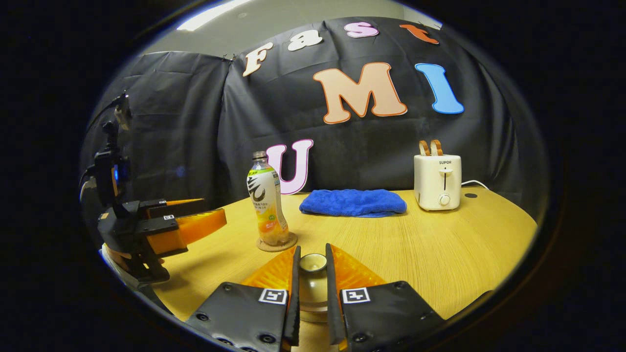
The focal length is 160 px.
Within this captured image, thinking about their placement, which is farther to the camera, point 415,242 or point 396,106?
point 396,106

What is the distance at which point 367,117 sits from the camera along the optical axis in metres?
0.581

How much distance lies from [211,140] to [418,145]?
125.7 centimetres

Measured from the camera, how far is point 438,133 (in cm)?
45.4

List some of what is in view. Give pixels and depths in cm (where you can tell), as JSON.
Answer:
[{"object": "bottle", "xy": [266, 200], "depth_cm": 26.8}, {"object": "cream teacup lid", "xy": [313, 288]}, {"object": "white toaster", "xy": [436, 181], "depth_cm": 31.1}, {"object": "wooden table", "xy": [440, 254]}, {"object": "folded blue towel", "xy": [353, 203], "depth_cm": 45.3}]

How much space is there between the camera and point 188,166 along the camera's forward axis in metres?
0.762

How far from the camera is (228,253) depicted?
0.259 meters

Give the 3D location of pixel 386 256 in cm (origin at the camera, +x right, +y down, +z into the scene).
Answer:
(12.1, 14.7, 21.3)

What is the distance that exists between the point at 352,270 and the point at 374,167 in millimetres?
596

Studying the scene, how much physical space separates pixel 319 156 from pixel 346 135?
0.172 metres

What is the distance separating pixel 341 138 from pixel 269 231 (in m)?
0.535

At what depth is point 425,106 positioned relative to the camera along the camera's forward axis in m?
0.449

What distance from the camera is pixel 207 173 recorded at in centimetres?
92.3

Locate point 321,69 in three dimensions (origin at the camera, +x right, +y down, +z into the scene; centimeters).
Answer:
(3.6, -63.9, 60.4)

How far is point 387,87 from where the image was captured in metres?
0.499

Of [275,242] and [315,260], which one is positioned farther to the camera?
[275,242]

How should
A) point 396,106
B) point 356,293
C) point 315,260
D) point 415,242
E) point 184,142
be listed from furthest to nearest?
1. point 184,142
2. point 396,106
3. point 415,242
4. point 315,260
5. point 356,293

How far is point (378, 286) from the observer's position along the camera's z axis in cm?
6.4
